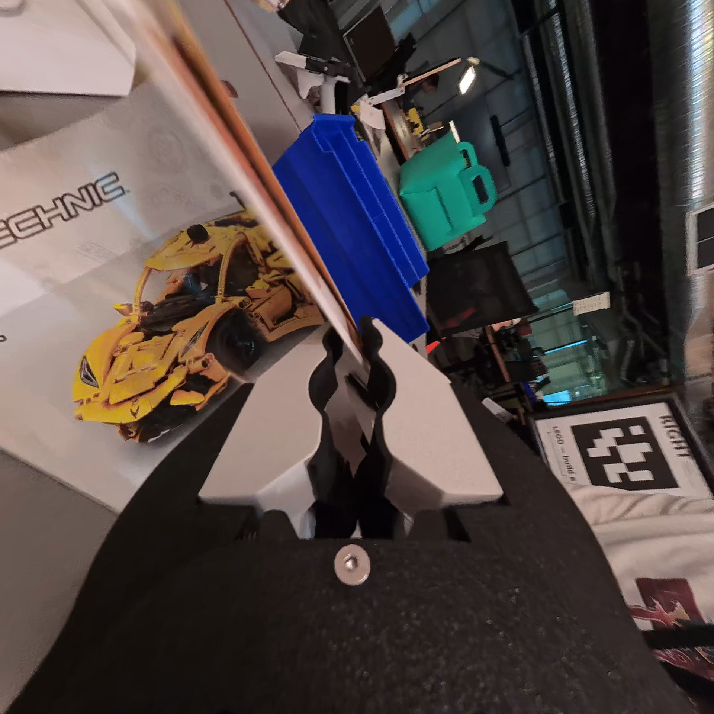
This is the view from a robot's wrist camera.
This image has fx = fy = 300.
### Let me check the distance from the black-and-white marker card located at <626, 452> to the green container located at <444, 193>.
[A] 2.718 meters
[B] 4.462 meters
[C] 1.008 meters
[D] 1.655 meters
C

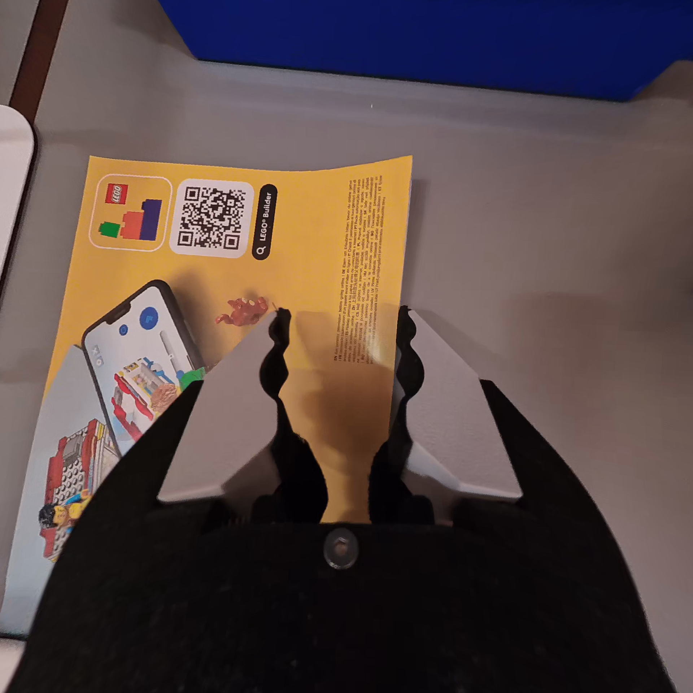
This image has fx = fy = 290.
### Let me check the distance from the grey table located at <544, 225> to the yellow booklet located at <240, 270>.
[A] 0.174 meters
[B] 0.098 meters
A

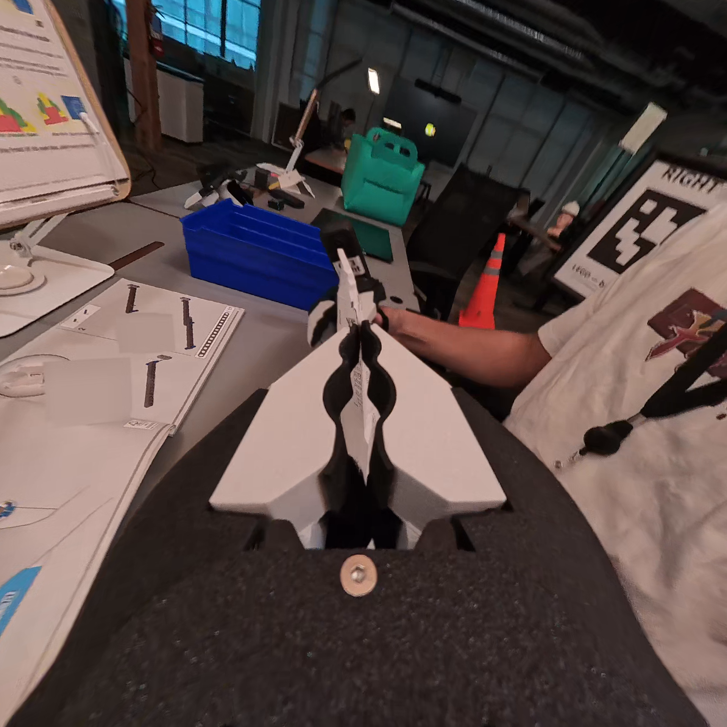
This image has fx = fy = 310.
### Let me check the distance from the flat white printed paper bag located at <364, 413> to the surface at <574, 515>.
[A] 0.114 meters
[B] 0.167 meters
A

